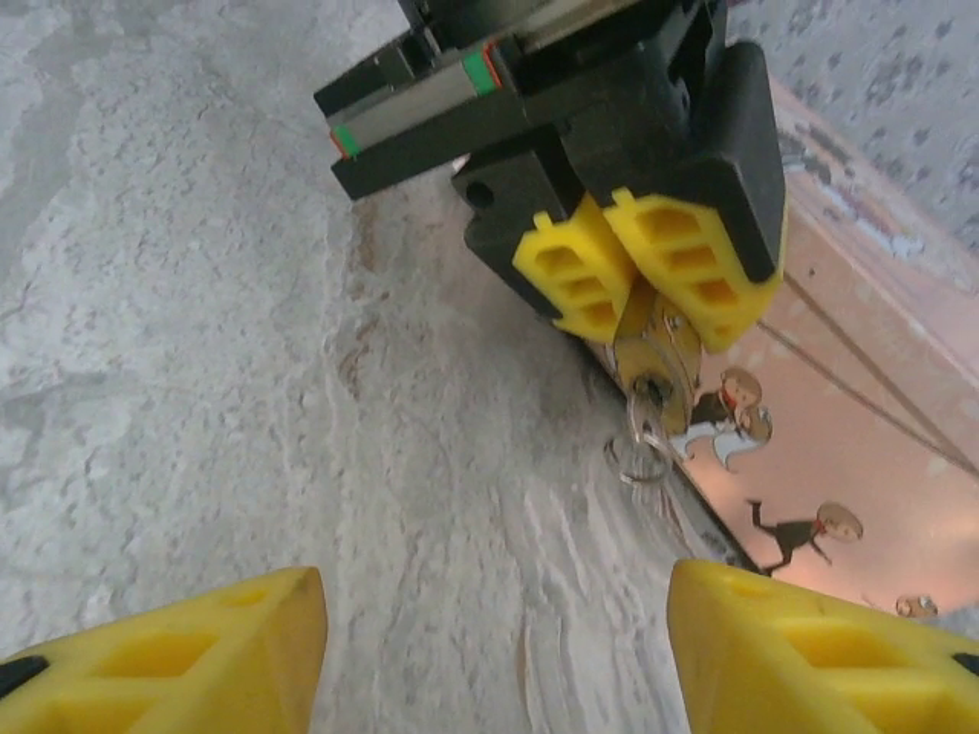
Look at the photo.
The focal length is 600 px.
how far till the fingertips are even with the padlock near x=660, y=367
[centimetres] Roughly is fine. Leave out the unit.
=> 4
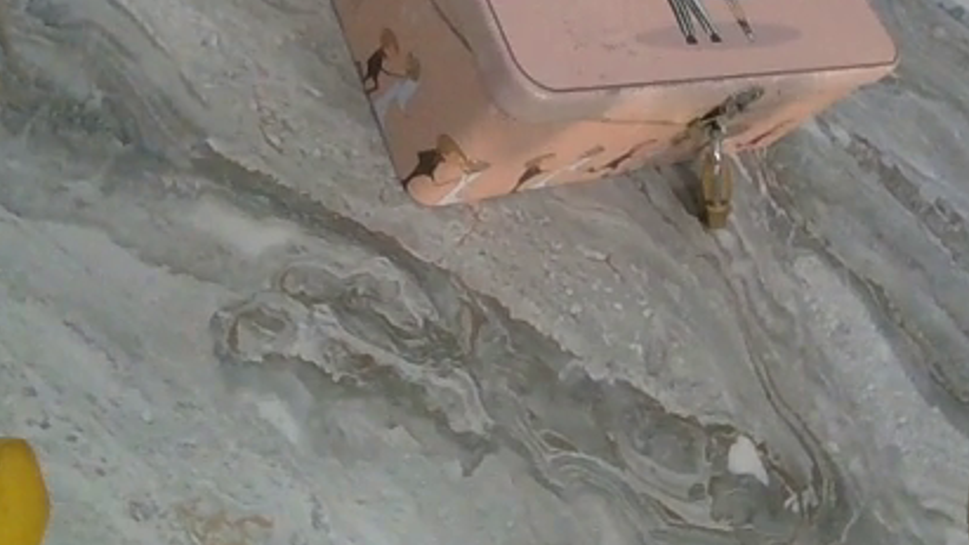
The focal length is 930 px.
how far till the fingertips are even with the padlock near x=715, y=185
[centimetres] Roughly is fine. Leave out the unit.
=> 30
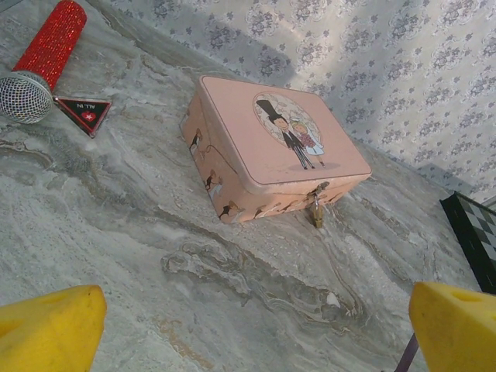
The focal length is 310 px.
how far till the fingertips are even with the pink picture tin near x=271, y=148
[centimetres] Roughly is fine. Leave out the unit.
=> 29
